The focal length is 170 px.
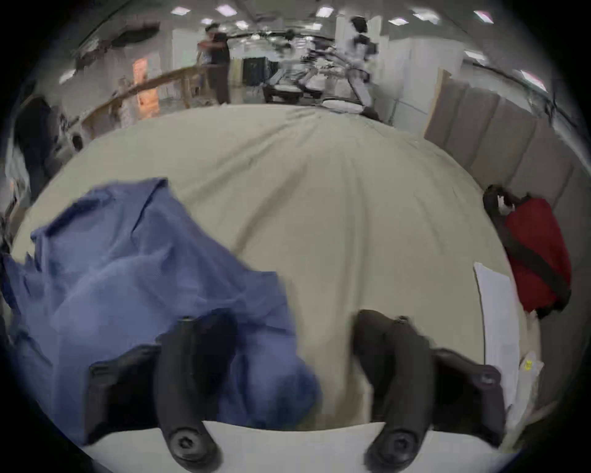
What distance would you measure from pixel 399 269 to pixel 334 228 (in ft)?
0.221

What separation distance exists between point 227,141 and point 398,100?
308.4 centimetres

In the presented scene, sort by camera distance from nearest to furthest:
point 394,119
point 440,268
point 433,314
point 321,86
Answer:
point 433,314 < point 440,268 < point 394,119 < point 321,86

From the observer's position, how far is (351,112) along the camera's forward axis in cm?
156.7

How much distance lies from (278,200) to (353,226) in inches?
2.89

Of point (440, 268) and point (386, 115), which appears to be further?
point (386, 115)

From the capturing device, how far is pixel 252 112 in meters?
0.410

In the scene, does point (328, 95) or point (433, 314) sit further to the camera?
point (328, 95)

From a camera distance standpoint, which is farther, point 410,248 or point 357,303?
point 410,248

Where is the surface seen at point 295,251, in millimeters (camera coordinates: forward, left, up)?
(129, 0, -11)

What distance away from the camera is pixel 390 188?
0.207m

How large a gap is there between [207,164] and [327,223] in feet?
0.568

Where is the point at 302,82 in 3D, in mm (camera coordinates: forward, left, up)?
(3102, -163, 3670)

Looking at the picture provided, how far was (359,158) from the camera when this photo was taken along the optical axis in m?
0.253

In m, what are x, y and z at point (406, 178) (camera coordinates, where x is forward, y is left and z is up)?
(0.238, -0.182, 0.096)

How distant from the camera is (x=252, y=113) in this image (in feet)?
1.317

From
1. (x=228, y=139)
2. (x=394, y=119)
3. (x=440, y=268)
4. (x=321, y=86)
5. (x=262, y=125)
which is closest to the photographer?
(x=440, y=268)

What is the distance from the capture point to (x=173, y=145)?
0.246 metres

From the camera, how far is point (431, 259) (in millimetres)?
140

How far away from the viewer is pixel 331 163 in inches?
8.94

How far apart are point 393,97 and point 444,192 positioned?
308.6 cm

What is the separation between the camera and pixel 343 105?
156.4 cm

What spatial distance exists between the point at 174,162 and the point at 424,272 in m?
0.337
